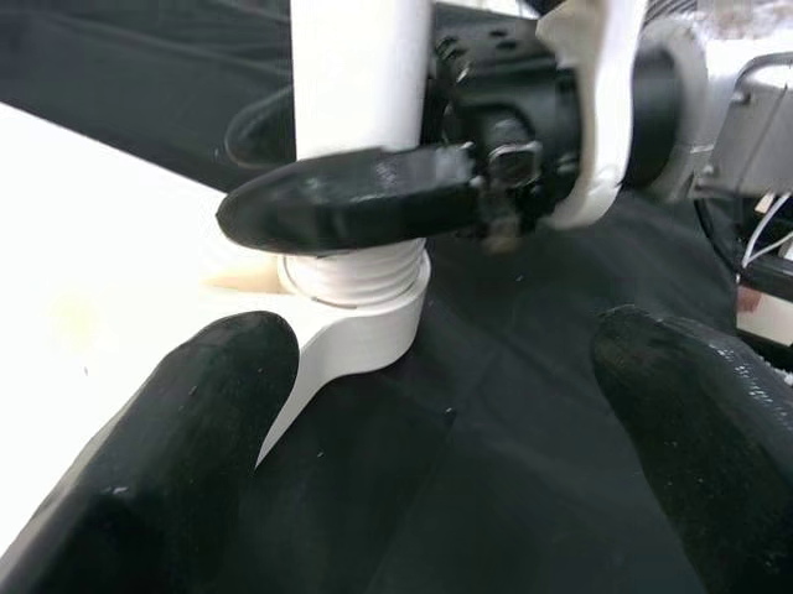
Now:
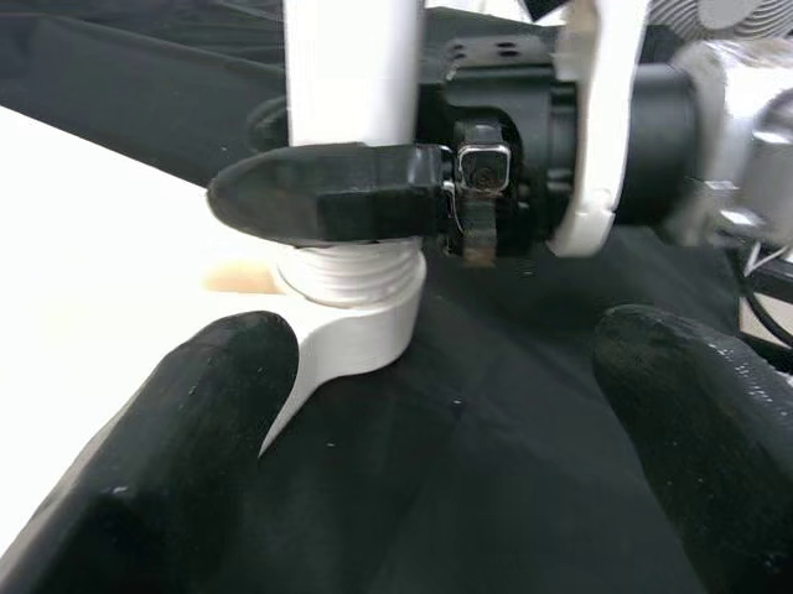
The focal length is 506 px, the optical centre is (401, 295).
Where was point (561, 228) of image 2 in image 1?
moved
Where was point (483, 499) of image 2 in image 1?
[479, 500]
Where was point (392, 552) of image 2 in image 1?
[389, 553]
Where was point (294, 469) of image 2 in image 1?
[292, 471]
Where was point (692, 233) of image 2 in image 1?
moved
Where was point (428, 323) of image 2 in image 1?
[424, 325]
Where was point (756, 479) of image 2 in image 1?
on the gripper
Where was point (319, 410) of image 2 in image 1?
[316, 412]
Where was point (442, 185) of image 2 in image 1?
moved
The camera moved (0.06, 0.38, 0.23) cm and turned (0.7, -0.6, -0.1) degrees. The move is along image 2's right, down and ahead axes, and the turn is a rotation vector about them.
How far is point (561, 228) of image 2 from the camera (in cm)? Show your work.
Match in image 1: it moved, so can't triangulate
Estimated depth ≈ 13.7 cm
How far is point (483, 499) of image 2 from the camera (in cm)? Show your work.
Match in image 1: (479, 500)
Lens distortion: small
With the camera's turn undone = (479, 500) rotated by (-0.7, 0.6, 0.1) degrees = (484, 508)
Disparity in y = 508 - 499 = 9 px, too small to triangulate
Estimated depth ≈ 17.2 cm
